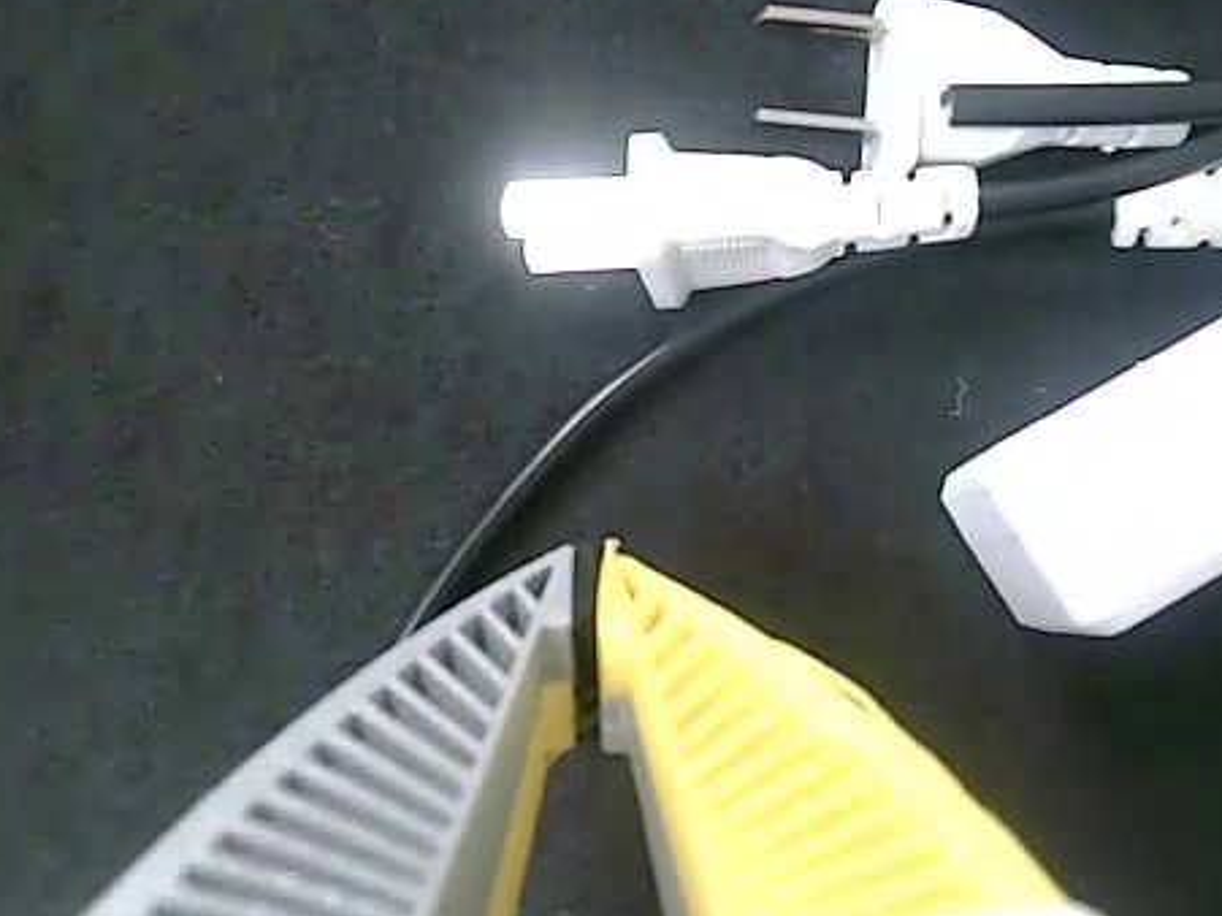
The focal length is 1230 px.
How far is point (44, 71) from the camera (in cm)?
16.1
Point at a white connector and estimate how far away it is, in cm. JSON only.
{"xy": [686, 220], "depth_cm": 13.3}
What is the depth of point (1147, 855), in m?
0.137
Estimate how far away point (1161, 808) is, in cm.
13.8
